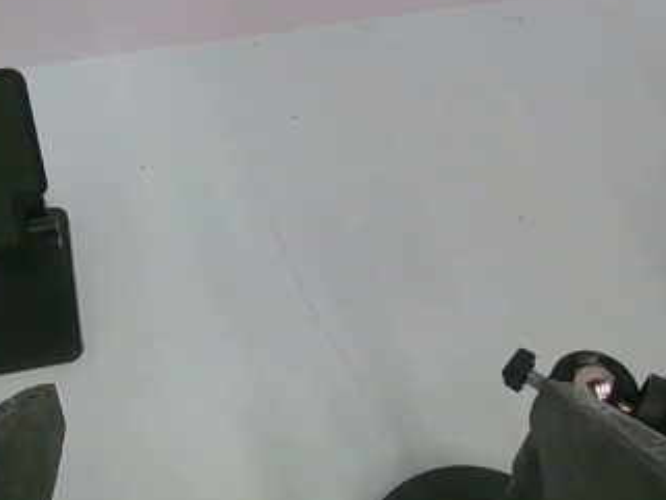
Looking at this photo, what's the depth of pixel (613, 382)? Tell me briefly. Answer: I'd estimate 242 mm.
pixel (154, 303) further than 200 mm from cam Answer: yes
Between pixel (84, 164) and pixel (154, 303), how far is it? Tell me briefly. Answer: About 131 mm.
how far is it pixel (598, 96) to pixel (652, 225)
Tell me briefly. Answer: It's about 132 mm.
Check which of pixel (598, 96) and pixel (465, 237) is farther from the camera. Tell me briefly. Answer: The more distant is pixel (598, 96).
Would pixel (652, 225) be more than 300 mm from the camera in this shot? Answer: yes
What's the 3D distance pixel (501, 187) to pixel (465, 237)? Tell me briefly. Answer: Around 55 mm, point to point.
